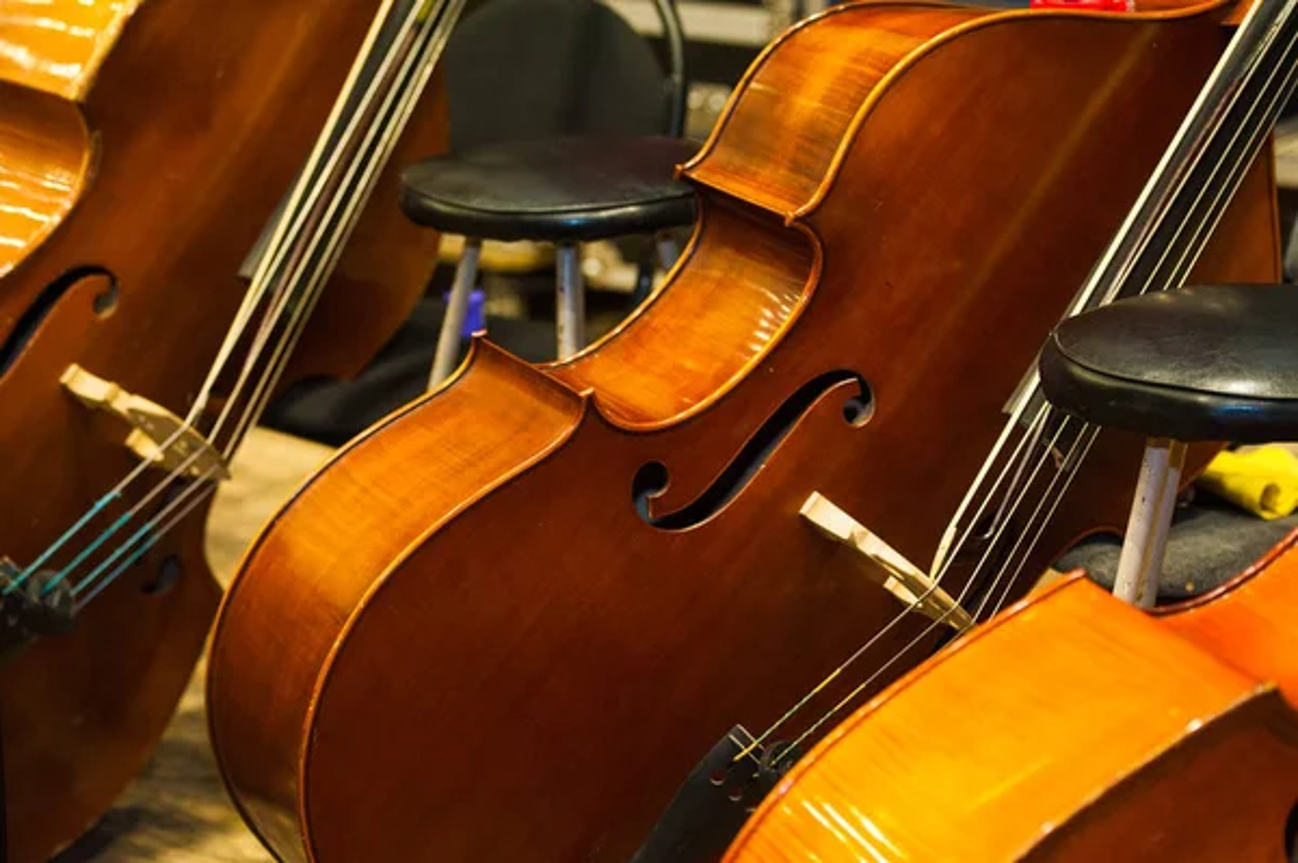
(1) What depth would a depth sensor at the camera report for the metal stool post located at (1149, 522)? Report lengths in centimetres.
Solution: 176
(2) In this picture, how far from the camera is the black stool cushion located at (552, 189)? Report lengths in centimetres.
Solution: 225
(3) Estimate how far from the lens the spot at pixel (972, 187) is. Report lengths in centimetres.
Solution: 198
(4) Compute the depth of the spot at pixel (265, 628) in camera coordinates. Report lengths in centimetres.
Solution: 192
